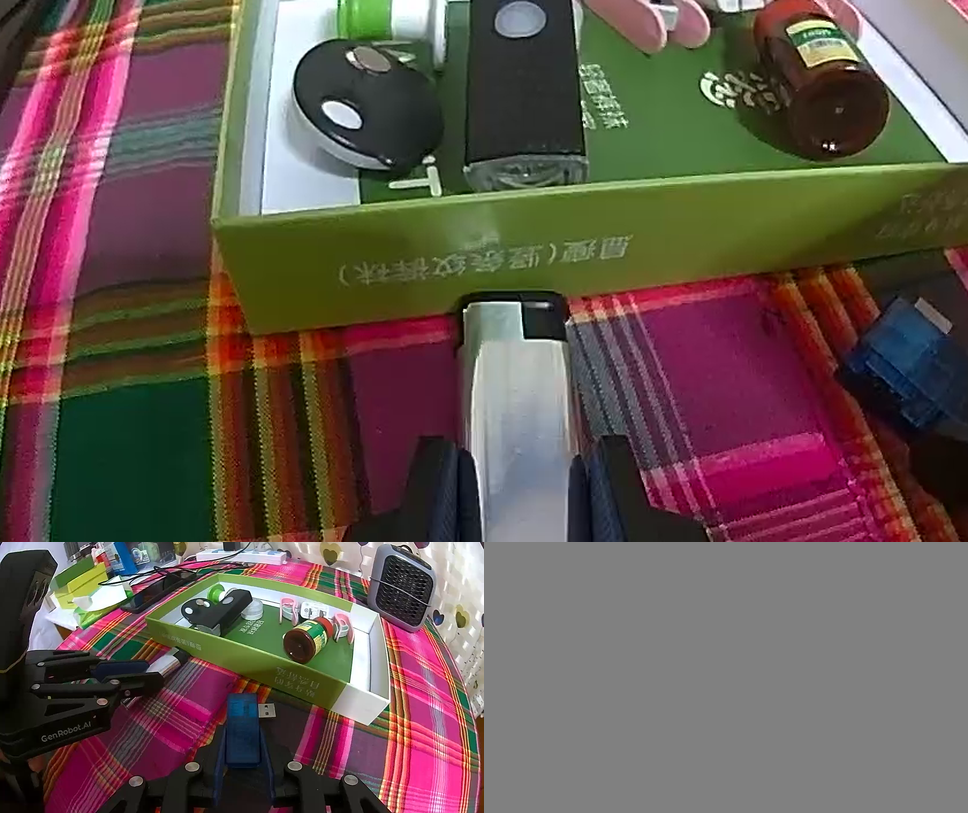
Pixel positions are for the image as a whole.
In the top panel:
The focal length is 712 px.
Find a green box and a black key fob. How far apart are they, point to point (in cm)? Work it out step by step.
Green box: at (518, 243), depth ≈ 13.7 cm
Black key fob: at (365, 116), depth ≈ 16.1 cm
Gap in the image plane ≈ 4.7 cm
Depth gap = 16.1 − 13.7 = 2.4 cm
Distance = √(gap in the image plane² + depth gap²) = √(4.7² + 2.4²) = 5.3 cm
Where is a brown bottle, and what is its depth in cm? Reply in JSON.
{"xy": [824, 82], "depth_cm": 17.3}
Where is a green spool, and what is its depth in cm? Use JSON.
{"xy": [380, 8], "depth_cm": 18.5}
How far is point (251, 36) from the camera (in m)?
0.17
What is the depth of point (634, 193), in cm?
13.1
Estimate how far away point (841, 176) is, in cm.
14.1
